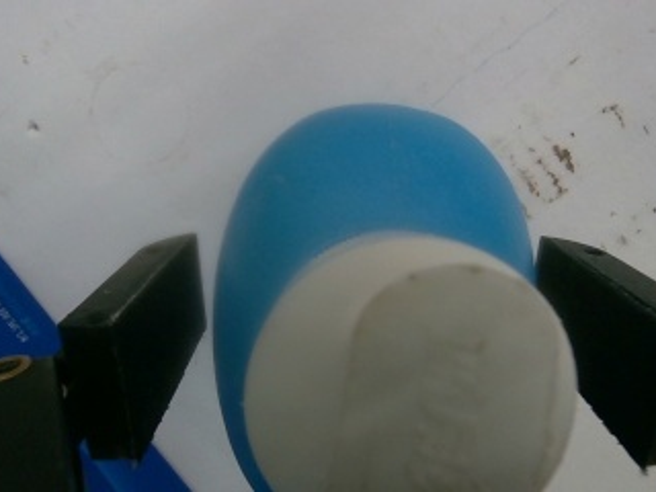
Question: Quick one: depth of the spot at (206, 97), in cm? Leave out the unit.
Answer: 21.9

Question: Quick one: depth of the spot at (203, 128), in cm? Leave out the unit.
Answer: 22.1

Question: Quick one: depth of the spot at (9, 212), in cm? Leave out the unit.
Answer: 22.4

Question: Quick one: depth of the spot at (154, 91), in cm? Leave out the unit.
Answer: 21.9

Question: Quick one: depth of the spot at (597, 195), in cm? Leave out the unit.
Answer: 22.8

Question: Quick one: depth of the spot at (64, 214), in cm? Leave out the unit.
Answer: 22.4

